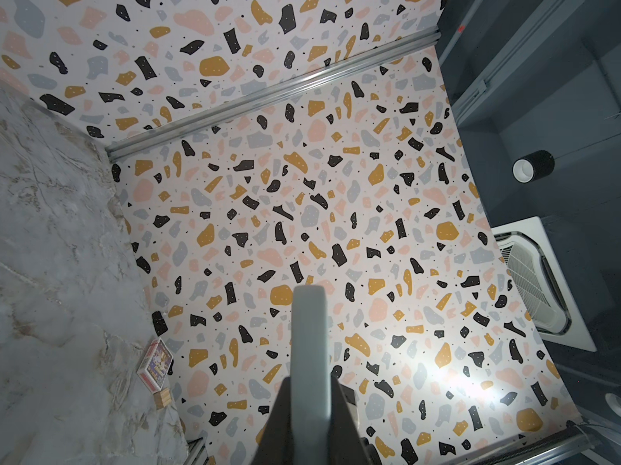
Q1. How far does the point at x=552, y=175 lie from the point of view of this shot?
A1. 245.7 centimeters

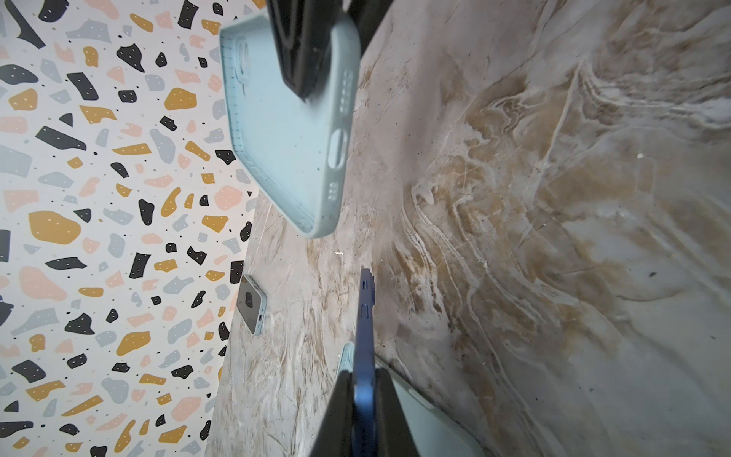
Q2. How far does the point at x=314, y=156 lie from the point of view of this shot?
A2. 10.3 centimeters

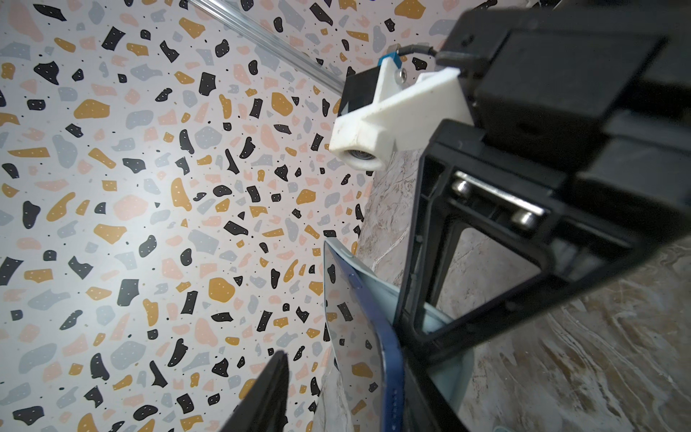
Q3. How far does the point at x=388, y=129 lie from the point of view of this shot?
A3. 13.3 centimeters

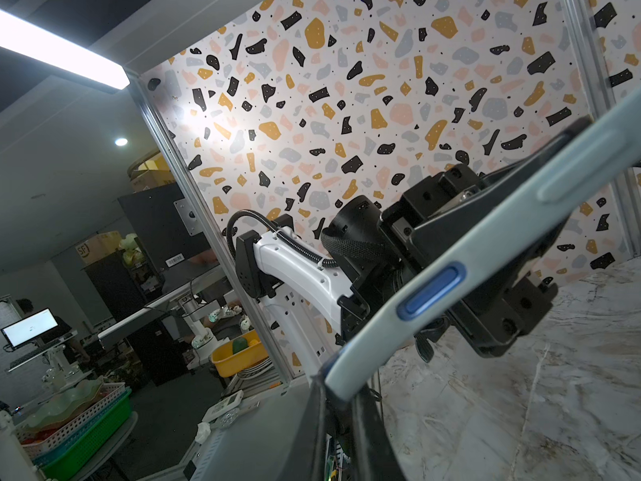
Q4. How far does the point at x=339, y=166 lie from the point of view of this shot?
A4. 74.2 centimeters

